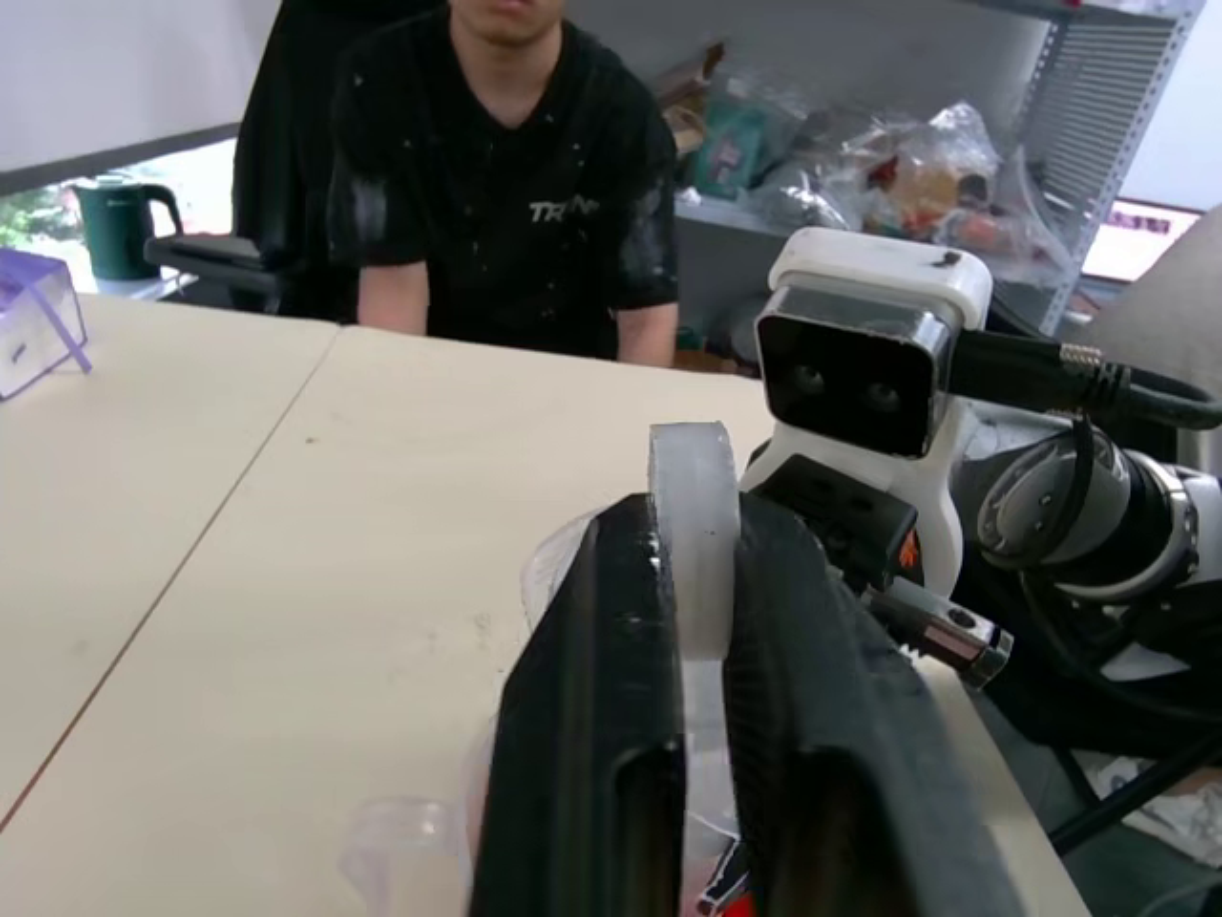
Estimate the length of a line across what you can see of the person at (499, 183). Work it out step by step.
True size ≈ 39.4 cm
Endpoints: (331, 183), (673, 183)
Apparent size = 673 - 331 = 342 px
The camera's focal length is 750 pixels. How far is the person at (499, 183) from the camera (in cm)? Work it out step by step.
Depth = focal length × true size / apparent size = 750 × 39.4 / 342 = 86.4 cm
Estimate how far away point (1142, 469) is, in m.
0.28
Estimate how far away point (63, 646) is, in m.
0.29
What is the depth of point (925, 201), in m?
1.37
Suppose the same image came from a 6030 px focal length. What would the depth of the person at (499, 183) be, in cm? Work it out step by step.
Depth = focal length × true size / apparent size = 6030 × 39.4 / 342 = 694.7 cm
